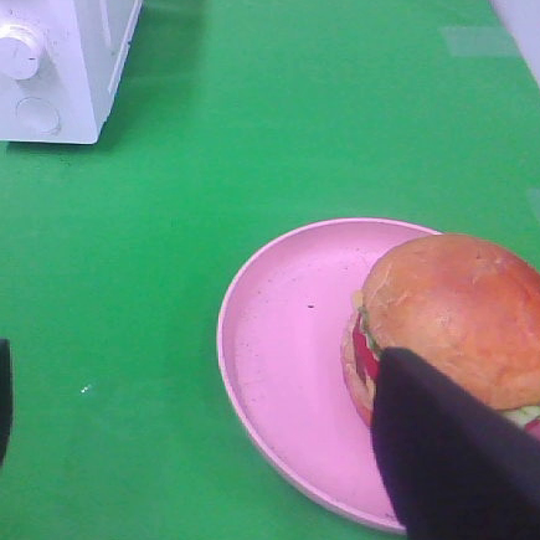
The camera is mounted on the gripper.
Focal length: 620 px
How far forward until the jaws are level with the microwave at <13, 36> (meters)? about 0.36 meters
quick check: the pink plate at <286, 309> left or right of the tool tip right
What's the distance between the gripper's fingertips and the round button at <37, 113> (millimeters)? about 422 millimeters
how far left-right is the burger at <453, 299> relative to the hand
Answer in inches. 5 inches right
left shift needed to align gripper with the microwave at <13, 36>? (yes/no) yes
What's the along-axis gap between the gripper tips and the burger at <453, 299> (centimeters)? about 17 centimeters
